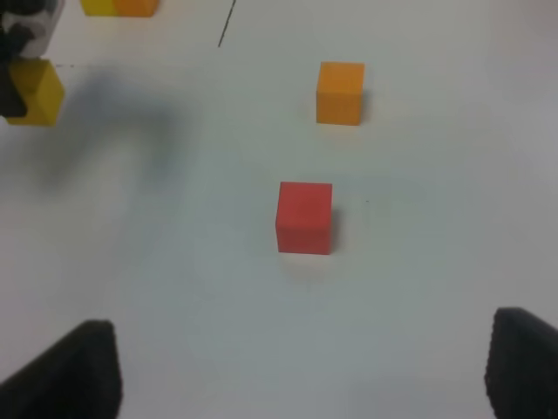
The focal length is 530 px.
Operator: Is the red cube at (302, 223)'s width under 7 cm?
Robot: Yep
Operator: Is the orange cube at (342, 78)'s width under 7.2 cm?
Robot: Yep
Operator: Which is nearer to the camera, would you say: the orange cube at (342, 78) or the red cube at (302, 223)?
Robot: The red cube
